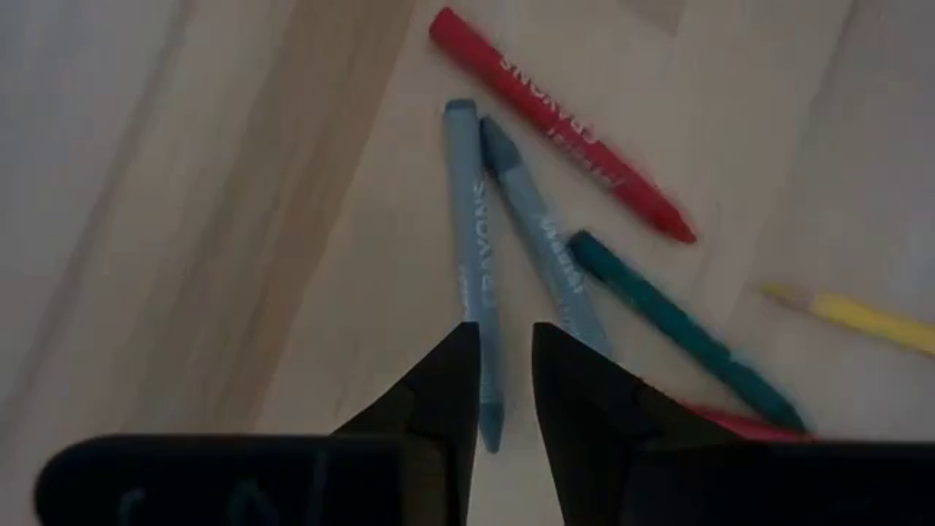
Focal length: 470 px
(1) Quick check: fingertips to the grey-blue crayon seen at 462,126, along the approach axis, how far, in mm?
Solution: Approximately 23 mm
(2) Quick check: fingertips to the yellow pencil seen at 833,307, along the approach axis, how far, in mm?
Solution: Approximately 25 mm
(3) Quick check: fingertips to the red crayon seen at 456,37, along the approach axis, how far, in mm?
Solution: Approximately 29 mm
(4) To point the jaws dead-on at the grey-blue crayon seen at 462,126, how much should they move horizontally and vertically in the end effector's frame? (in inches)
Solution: Left 0.5 in / up 1.9 in
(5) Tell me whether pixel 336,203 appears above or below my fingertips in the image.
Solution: Above
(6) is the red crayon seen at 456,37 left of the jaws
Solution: Yes
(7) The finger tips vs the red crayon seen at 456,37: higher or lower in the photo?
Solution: Lower
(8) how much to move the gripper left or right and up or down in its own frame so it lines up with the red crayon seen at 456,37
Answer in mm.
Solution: Left 14 mm / up 69 mm
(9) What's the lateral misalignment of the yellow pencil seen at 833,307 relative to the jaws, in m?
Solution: Right 0.093 m
